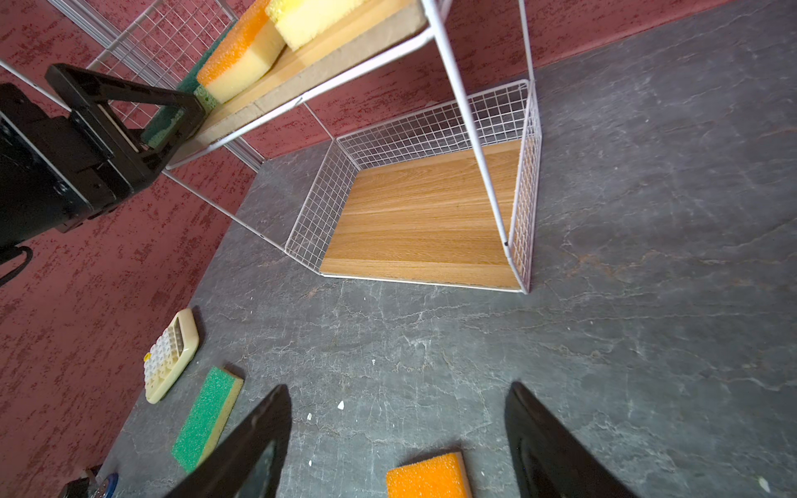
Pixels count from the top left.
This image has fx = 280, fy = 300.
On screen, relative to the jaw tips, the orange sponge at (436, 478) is lower.
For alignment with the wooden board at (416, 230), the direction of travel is right.
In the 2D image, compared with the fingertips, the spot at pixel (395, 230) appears higher.
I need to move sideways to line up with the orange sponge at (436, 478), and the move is 36 mm right.
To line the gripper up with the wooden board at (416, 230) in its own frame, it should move 34 mm right and 68 mm down.
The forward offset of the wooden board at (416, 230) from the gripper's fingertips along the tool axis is 276 mm.
